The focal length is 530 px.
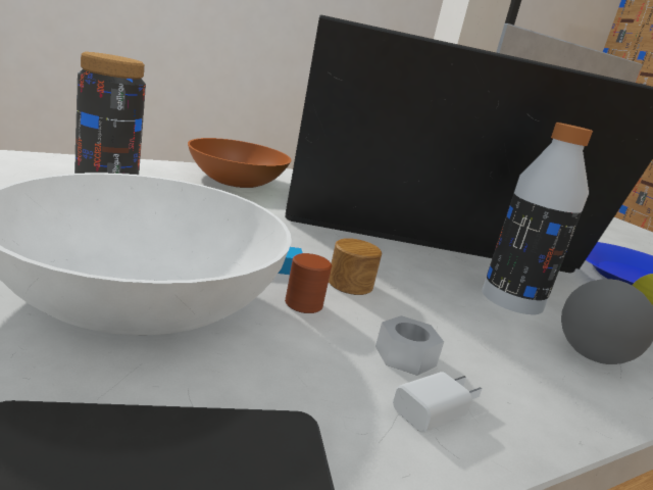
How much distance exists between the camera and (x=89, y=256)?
0.40m

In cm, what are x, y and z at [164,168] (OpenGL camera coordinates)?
(-21.3, 10.0, -69.6)

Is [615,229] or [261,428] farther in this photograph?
[615,229]

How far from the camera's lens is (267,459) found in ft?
0.81

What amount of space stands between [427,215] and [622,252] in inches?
12.42

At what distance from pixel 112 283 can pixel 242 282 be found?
0.07 metres

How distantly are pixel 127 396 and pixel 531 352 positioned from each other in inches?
11.79

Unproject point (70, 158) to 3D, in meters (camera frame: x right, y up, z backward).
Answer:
(-0.318, 0.107, -0.656)

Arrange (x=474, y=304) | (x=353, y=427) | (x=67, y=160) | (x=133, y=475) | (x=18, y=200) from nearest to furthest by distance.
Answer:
(x=133, y=475) → (x=353, y=427) → (x=18, y=200) → (x=474, y=304) → (x=67, y=160)

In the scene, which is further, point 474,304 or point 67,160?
point 67,160

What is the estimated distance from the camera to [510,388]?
0.36 m

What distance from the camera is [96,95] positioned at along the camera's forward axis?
0.50 m

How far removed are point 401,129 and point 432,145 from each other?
0.04 metres

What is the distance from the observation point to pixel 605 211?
0.57 metres

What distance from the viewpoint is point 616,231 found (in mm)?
885

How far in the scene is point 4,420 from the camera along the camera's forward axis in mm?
237

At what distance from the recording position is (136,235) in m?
0.43
